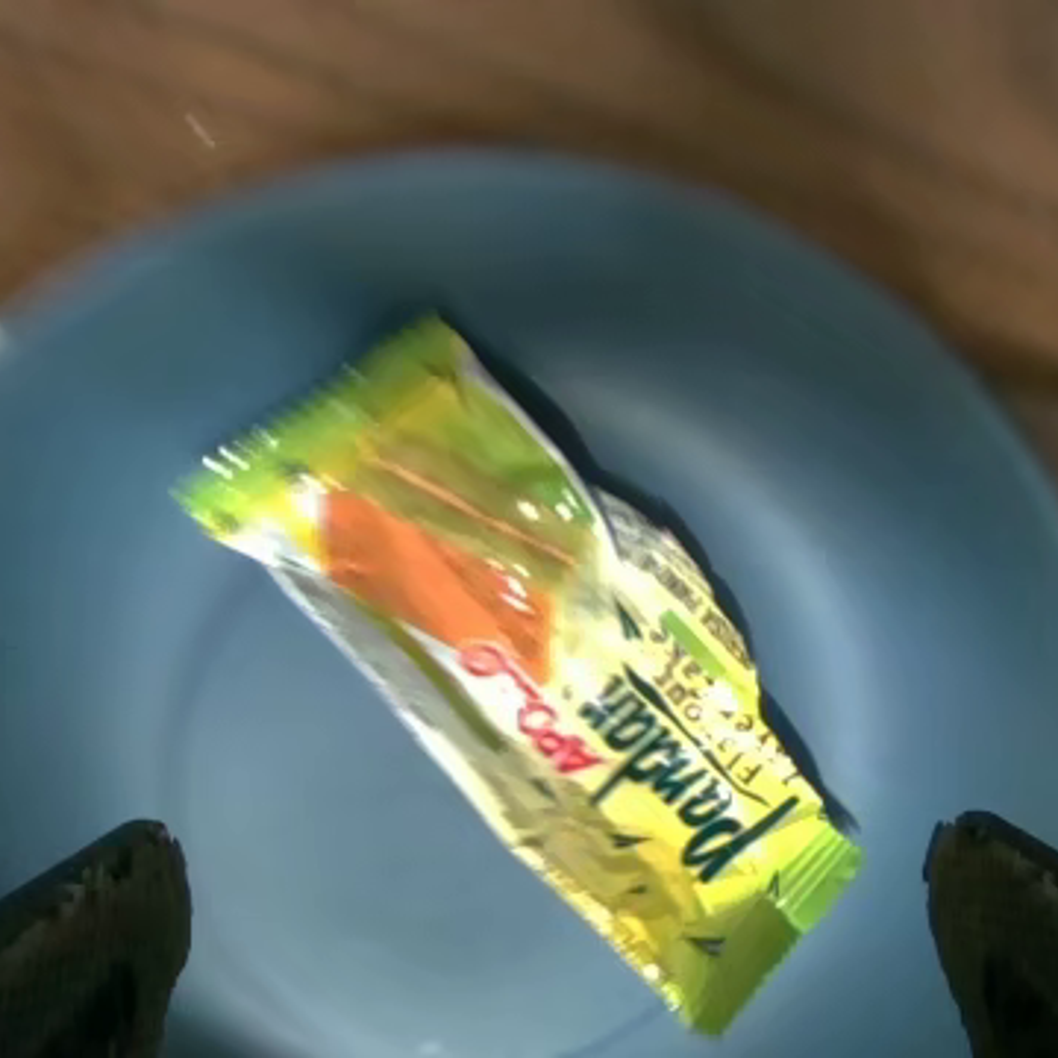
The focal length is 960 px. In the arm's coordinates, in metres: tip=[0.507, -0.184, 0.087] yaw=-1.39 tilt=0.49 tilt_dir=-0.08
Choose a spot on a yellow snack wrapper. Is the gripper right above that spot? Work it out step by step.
Yellow snack wrapper: pixel (506, 598)
Where the gripper would land: (487, 725)
Offset right in the image ≈ 0.003 m
Offset up in the image ≈ 0.023 m
Image right, in the arm's axes = (cos(yaw), sin(yaw)) = (cos(-1.39), sin(-1.39)) = (0.180, -0.984)
Image up, in the arm's axes = (-sin(yaw), cos(yaw)) = (0.984, 0.180)
Move = offset right × image right + offset up × image up = 0.003 × (0.180, -0.984) + 0.023 × (0.984, 0.180) = (0.023, 0.001) m
New position = tip + move = (0.507, -0.184) + (0.023, 0.001) = (0.530, -0.183) m
Length of the move = √(0.023² + 0.001²) = 0.023 m
Lined up (within 0.02 m)? 0.023 ≥ 0.02, so no
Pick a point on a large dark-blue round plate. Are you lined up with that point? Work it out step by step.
Large dark-blue round plate: pixel (69, 677)
Where the gripper would land: (487, 725)
Offset right in the image ≈ -0.075 m
Offset up in the image ≈ 0.008 m
Image right, in the arm's axes = (cos(yaw), sin(yaw)) = (cos(-1.39), sin(-1.39)) = (0.180, -0.984)
Image up, in the arm's axes = (-sin(yaw), cos(yaw)) = (0.984, 0.180)
Move = offset right × image right + offset up × image up = -0.075 × (0.180, -0.984) + 0.008 × (0.984, 0.180) = (-0.006, 0.075) m
New position = tip + move = (0.507, -0.184) + (-0.006, 0.075) = (0.501, -0.109) m
Length of the move = √((-0.006)² + 0.075²) = 0.075 m
Lined up (within 0.02 m)? 0.075 ≥ 0.02, so no
